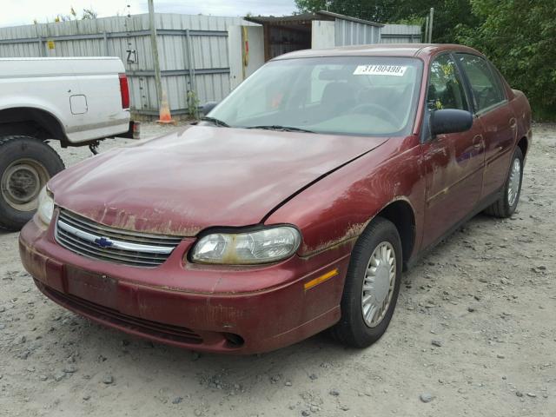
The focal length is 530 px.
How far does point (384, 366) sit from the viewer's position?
9.30 feet

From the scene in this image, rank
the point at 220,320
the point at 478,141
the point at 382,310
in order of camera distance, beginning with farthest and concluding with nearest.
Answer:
the point at 478,141 > the point at 382,310 > the point at 220,320

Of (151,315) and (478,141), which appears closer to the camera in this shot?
(151,315)

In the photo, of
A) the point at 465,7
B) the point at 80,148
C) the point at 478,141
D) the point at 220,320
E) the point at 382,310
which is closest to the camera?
the point at 220,320

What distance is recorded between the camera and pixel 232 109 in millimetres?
3971

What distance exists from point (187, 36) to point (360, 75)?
10.2 metres

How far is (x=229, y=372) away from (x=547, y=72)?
35.7ft

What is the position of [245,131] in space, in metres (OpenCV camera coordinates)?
(-0.21, -0.50, 3.49)

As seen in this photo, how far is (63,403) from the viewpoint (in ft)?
8.37

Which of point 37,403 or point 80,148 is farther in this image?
point 80,148

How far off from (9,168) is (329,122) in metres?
3.19

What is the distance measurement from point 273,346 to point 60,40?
14253 millimetres

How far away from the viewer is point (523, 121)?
5176mm

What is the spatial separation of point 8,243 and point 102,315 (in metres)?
2.63

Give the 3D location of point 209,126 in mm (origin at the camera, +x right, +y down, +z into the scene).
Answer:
(-482, -581, 3783)

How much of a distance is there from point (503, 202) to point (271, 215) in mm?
3482

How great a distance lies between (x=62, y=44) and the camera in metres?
14.4

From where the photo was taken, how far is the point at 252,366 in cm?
284

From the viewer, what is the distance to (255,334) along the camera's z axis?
2.34 metres

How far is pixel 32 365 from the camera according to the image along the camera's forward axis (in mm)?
2867

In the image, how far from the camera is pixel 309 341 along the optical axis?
3.04 meters

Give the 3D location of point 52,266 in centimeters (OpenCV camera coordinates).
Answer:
(-112, 29, 265)

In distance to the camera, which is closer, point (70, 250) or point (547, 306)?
point (70, 250)
